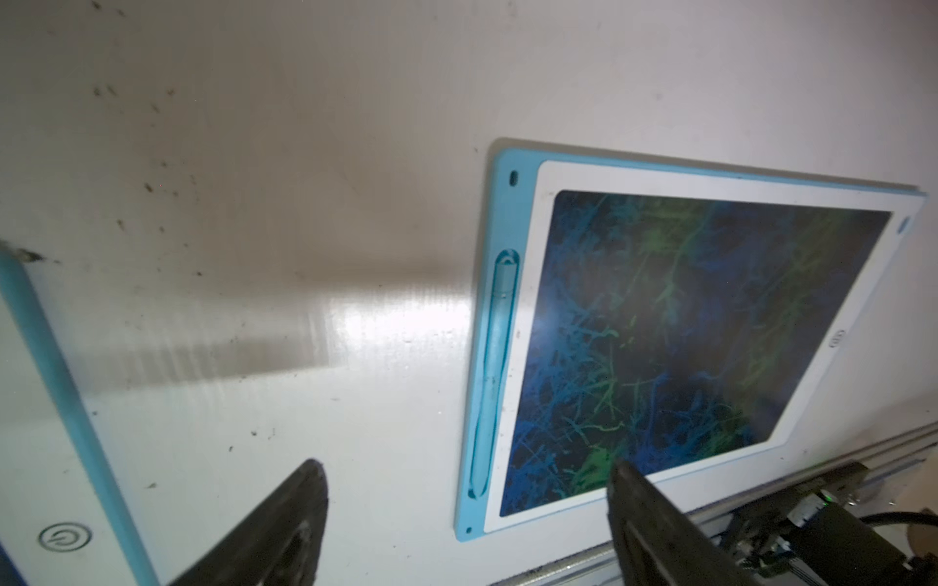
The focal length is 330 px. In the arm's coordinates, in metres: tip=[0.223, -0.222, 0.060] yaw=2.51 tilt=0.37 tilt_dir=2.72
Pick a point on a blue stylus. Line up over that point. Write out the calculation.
Blue stylus: at (494, 365)
Going straight down, the gripper lands at: (427, 376)
Offset right in the picture ≈ 0.028 m
Offset up in the picture ≈ 0.003 m
Picture right, in the arm's axes = (cos(yaw), sin(yaw)) = (cos(2.51), sin(2.51)) = (-0.807, 0.590)
Picture up, in the arm's axes = (-sin(yaw), cos(yaw)) = (-0.590, -0.807)
Move = offset right × picture right + offset up × picture up = 0.028 × (-0.807, 0.590) + 0.003 × (-0.590, -0.807) = (-0.024, 0.014) m
Target = tip + move = (0.223, -0.222) + (-0.024, 0.014) = (0.199, -0.208) m
Distance to move = √((-0.024)² + 0.014²) = 0.028 m
Lined up to begin with (within 0.02 m)? 0.028 ≥ 0.02, so no
